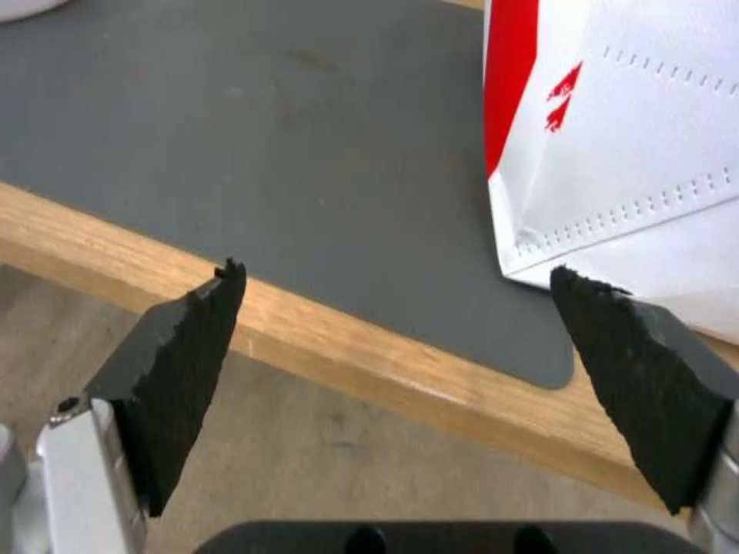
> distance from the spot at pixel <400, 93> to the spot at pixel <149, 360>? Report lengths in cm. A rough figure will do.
About 30 centimetres
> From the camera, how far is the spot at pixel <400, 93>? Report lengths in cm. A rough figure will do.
About 34 centimetres
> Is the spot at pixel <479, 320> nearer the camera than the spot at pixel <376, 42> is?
Yes
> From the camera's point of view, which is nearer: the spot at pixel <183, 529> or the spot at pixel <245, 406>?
The spot at pixel <183, 529>
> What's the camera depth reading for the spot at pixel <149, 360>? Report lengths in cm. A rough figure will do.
About 8 centimetres
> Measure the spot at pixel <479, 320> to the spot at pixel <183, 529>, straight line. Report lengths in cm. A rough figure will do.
About 83 centimetres
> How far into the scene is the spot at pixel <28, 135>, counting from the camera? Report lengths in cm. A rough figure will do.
About 27 centimetres
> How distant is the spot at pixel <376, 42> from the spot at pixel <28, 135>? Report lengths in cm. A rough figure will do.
About 30 centimetres
